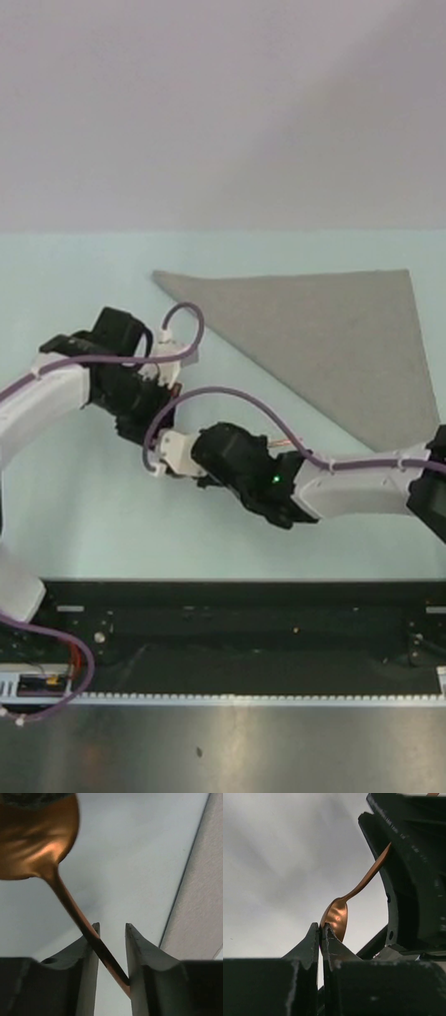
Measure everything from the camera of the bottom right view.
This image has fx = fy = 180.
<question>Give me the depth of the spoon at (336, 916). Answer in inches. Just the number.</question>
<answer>6.0</answer>
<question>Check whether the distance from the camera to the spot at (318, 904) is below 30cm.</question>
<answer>yes</answer>
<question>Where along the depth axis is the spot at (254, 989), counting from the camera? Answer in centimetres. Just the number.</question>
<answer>2.9</answer>
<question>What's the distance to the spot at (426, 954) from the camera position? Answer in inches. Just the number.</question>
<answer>5.1</answer>
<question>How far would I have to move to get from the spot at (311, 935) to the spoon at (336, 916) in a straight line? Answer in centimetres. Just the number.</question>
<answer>4.6</answer>
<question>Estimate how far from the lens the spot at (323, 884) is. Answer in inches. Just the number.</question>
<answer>8.4</answer>
